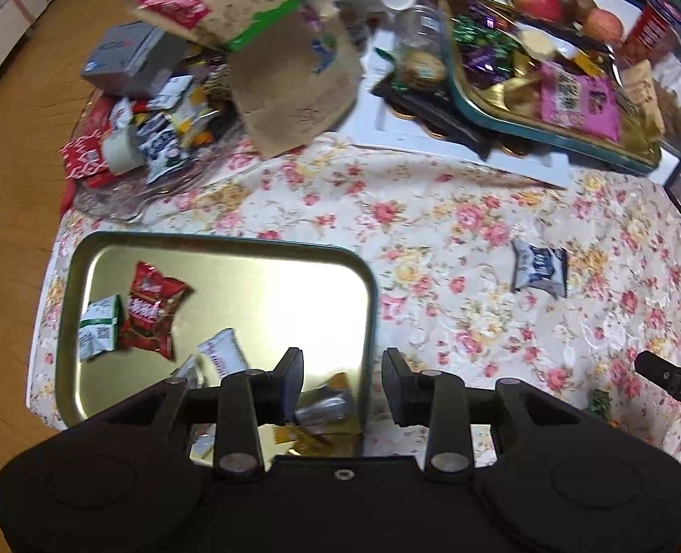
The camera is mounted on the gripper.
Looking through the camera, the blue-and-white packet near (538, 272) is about 285 mm away.
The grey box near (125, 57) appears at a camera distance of 275 mm.
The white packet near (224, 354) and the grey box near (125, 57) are 321 mm apart.
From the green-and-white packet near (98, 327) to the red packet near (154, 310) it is 71 mm.
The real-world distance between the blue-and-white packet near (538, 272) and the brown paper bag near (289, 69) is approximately 286 mm.
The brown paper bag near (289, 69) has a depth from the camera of 283 mm.
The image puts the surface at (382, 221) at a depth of 327 mm.
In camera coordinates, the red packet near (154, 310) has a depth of 281 mm.
